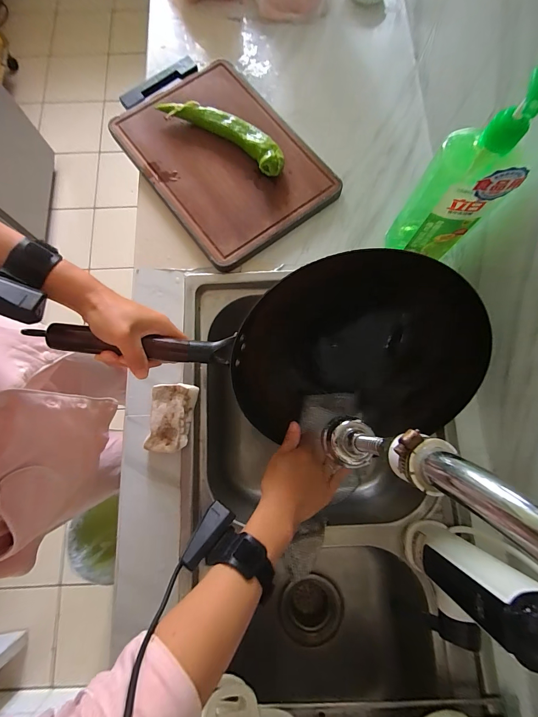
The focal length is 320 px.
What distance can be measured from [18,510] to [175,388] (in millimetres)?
225

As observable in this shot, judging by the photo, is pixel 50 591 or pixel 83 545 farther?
pixel 50 591

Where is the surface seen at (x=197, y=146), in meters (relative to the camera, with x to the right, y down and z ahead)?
(-0.124, -0.370, 0.556)

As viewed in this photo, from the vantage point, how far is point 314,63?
25.28 inches

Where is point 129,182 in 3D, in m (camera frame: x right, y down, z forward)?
(-0.647, -0.814, 1.470)

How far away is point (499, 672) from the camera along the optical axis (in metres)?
0.399

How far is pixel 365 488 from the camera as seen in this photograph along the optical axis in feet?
1.910

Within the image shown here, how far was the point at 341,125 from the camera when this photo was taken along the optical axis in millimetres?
597

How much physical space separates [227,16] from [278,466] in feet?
2.871

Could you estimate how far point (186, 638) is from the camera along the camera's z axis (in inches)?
10.57

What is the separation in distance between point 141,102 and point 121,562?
0.761m

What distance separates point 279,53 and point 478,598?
91.5 cm

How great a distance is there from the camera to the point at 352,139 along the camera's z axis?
1.929 ft

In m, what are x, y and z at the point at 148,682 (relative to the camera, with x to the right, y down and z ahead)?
(-0.092, 0.247, 0.242)

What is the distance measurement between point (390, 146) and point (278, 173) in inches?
8.81

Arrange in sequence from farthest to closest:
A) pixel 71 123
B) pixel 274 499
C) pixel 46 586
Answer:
pixel 71 123, pixel 46 586, pixel 274 499

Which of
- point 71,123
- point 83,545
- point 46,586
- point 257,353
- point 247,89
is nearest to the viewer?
point 257,353

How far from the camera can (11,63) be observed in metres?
1.481

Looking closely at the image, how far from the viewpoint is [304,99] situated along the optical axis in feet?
2.008

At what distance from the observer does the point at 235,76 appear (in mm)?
596

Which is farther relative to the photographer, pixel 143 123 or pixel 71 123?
pixel 71 123

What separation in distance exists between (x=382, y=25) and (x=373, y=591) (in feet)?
3.619
